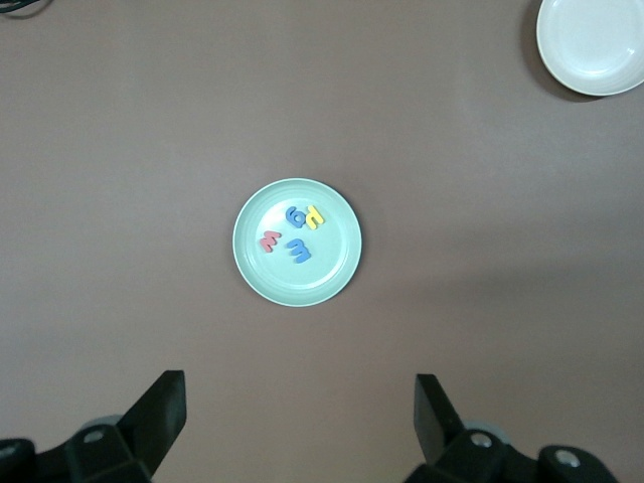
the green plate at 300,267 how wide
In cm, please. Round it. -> It's about 20 cm across.
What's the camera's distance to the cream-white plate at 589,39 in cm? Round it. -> The camera is 58 cm from the cream-white plate at 589,39.
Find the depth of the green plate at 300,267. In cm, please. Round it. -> Its depth is about 63 cm.
